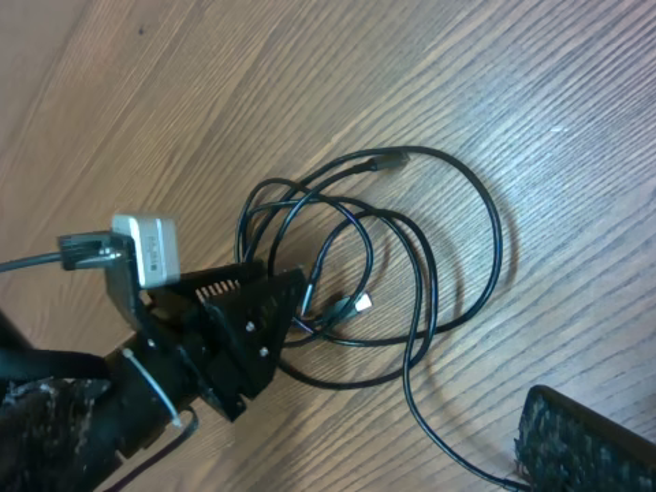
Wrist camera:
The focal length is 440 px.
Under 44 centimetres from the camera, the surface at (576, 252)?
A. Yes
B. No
A. Yes
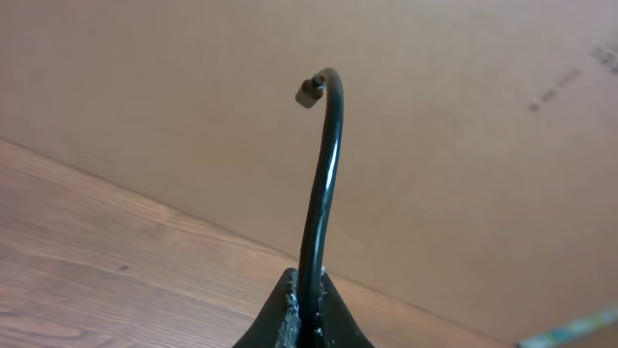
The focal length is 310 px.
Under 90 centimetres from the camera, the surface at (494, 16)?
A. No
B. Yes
B. Yes
